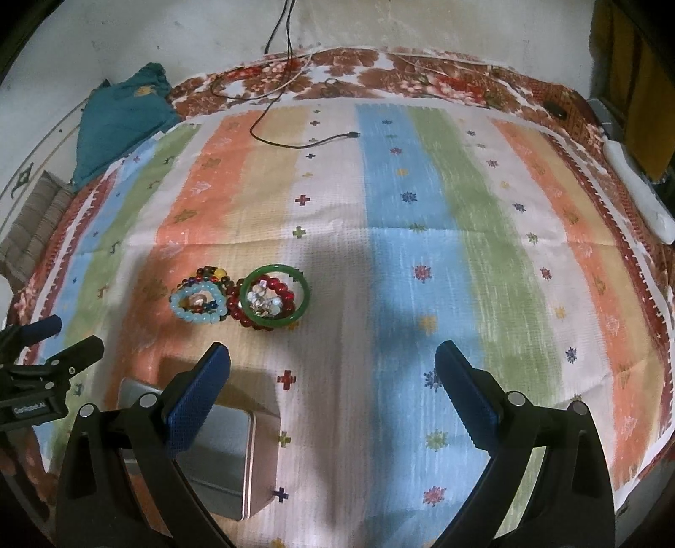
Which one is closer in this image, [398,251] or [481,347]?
[481,347]

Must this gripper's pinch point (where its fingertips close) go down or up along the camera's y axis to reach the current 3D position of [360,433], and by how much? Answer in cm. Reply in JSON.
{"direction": "down", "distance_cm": 10.0}

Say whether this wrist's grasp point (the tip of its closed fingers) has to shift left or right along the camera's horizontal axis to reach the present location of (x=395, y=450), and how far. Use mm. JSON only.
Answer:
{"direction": "right", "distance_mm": 49}

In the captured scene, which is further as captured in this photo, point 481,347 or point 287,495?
point 481,347

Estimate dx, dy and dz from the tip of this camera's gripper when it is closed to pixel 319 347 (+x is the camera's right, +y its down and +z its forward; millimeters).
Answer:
(-17, 32, 112)

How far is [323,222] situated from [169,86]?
1.015 meters

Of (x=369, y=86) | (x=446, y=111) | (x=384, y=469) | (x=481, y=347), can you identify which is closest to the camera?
(x=384, y=469)

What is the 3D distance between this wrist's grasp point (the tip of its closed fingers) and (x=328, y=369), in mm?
111

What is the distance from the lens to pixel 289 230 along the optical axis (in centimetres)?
31.4

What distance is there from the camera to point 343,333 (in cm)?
24.6

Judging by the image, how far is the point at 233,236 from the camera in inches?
12.54

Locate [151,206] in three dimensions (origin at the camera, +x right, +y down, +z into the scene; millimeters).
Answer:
(-332, -125, 367)

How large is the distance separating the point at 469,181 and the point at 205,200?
417 mm

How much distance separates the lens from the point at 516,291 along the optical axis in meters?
0.256

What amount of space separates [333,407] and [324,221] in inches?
8.43

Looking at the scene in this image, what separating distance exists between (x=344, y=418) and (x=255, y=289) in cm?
16.4

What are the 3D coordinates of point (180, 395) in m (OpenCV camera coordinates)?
(-0.052, 0.040, 0.069)

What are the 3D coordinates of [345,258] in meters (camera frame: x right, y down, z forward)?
(0.009, -0.020, 0.288)

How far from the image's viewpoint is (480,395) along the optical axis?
0.070 m

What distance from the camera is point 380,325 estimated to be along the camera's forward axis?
24.8cm

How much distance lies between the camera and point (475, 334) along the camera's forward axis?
0.237m

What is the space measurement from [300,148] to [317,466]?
1.477ft

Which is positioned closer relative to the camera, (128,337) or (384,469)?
(384,469)

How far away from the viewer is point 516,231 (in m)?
0.299

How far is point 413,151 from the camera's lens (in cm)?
39.0

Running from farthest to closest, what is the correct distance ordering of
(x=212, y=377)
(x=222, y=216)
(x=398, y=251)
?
(x=222, y=216) → (x=398, y=251) → (x=212, y=377)

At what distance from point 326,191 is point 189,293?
0.740ft
